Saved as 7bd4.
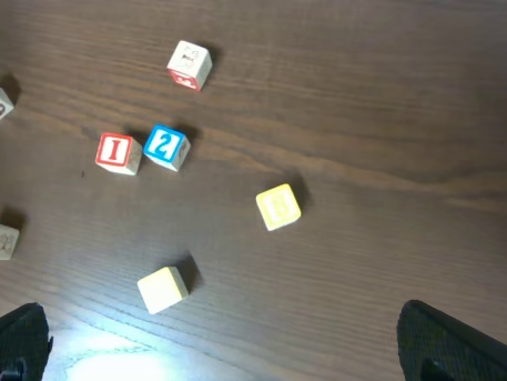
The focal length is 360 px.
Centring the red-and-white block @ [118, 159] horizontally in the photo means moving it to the right.
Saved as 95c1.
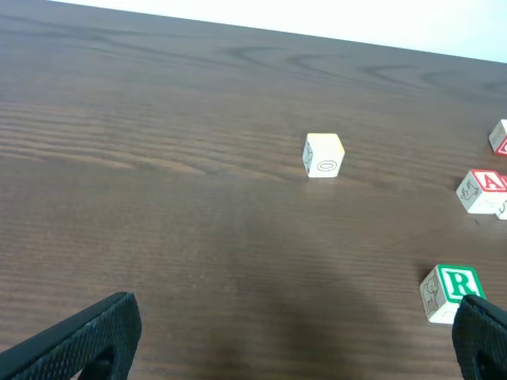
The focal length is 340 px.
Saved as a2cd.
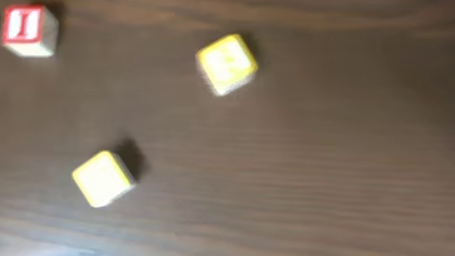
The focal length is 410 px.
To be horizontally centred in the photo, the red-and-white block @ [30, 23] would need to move right.
